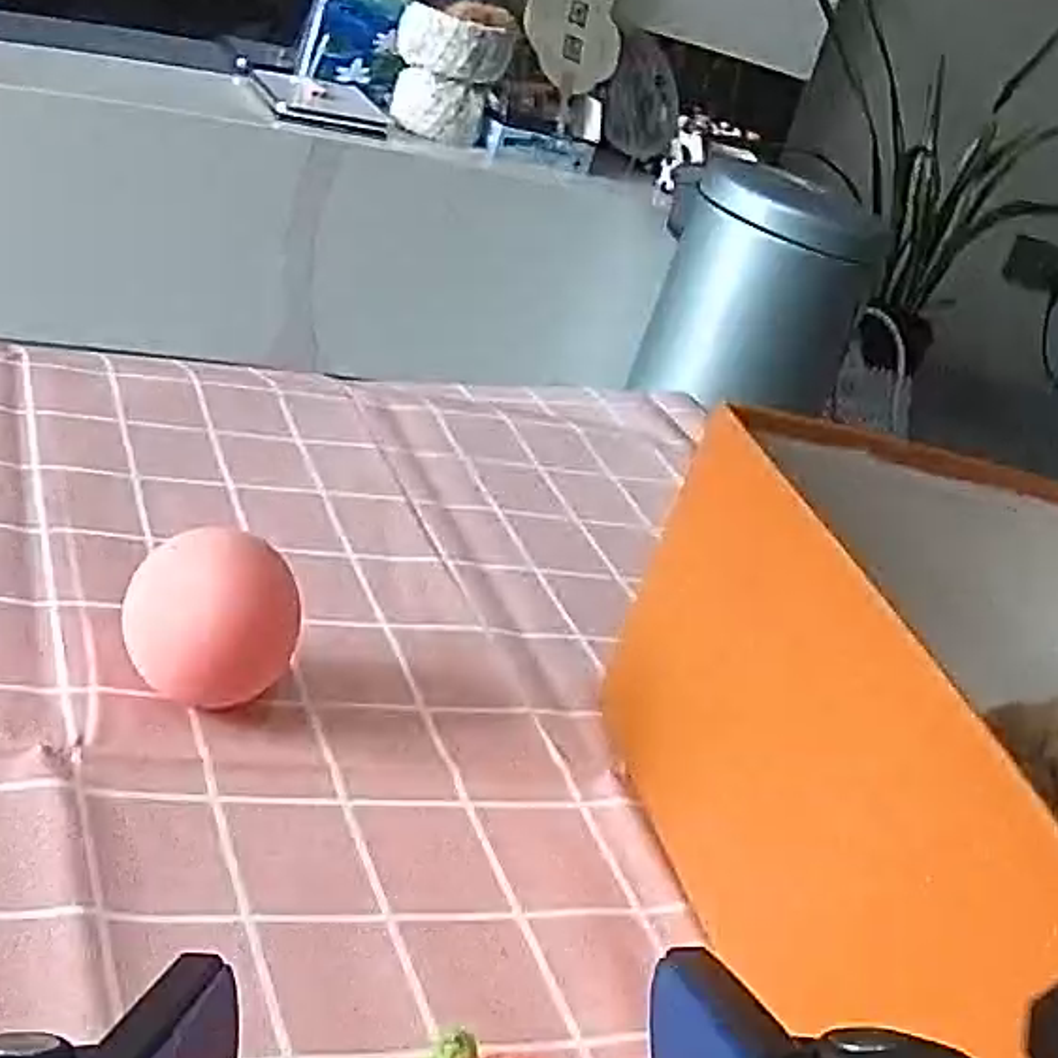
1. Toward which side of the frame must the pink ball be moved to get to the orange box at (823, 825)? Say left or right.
right
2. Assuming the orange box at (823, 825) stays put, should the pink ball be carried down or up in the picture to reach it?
down
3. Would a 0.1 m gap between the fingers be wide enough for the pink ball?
yes
